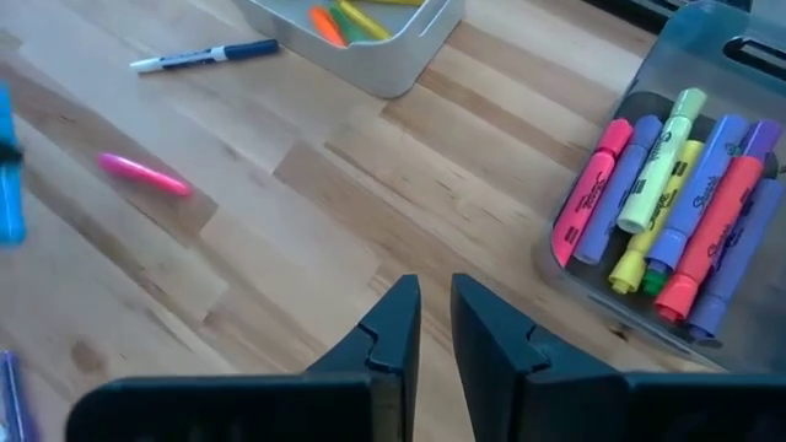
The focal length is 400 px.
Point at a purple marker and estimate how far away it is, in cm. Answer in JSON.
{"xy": [593, 241], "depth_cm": 26.9}
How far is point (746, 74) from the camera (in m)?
0.27
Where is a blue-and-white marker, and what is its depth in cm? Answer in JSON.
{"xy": [216, 54], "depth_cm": 34.7}
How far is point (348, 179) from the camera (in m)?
0.32
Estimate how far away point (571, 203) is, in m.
0.28
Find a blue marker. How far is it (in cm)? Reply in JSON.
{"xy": [9, 184], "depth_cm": 27.1}
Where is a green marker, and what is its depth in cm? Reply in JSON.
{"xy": [634, 216], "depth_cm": 26.0}
